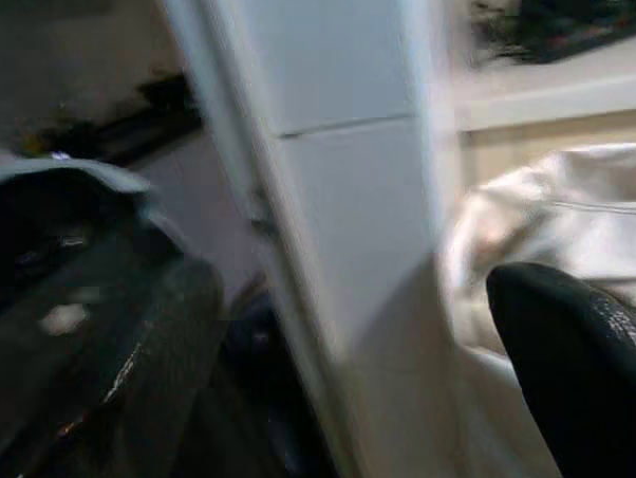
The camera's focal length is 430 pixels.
Query: Estimate the true distance between the white cabinet at (330, 195) and the surface at (348, 241). Answer in meters.
Result: Between the white cabinet at (330, 195) and the surface at (348, 241), the distance is 0.048 metres.
Query: Depth of the white cabinet at (330, 195) from the viewer in meters?
Result: The camera depth at the white cabinet at (330, 195) is 0.368 metres.
Query: I'd like the distance from the camera to the surface at (305, 121). Answer in meters.
Result: The depth of the surface at (305, 121) is 0.335 metres.
Query: Of the two, the surface at (366, 316) and the surface at (523, 295), which is closest to the camera?
Result: Comparing the surface at (366, 316) with the surface at (523, 295), the nearer to the camera is the surface at (523, 295).
Query: How far do you reckon the surface at (523, 295) is from the surface at (471, 209) in meters?
Result: The segment joining the surface at (523, 295) and the surface at (471, 209) has a length of 0.282 metres.
